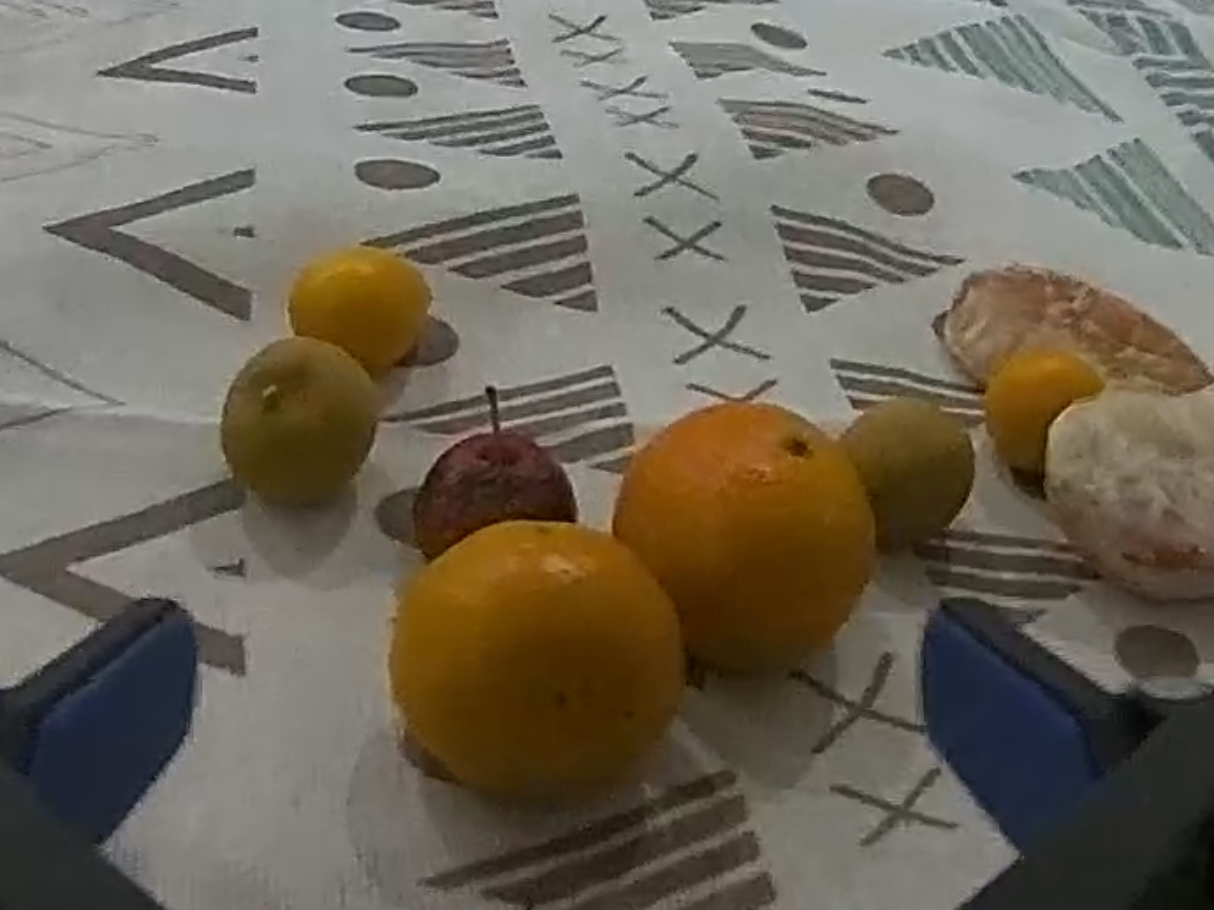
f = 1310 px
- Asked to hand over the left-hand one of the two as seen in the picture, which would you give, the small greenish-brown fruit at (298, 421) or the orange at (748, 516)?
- the small greenish-brown fruit
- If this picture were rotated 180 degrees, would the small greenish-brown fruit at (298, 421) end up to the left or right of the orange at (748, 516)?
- right
